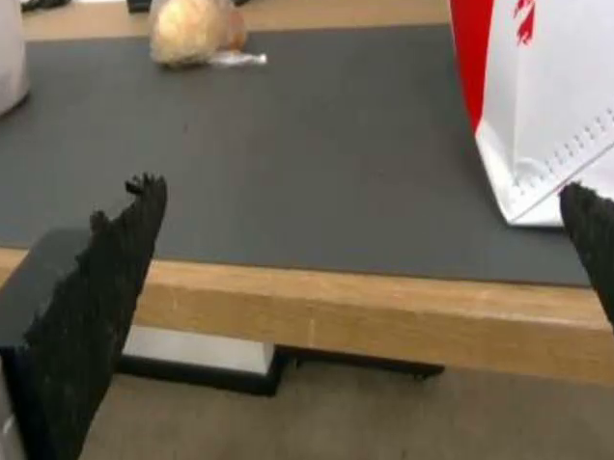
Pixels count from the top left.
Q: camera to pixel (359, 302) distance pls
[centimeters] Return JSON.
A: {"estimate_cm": 22.9}
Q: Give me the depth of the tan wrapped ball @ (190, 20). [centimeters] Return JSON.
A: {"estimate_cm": 47.7}
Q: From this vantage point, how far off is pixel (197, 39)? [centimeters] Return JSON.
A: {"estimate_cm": 47.8}
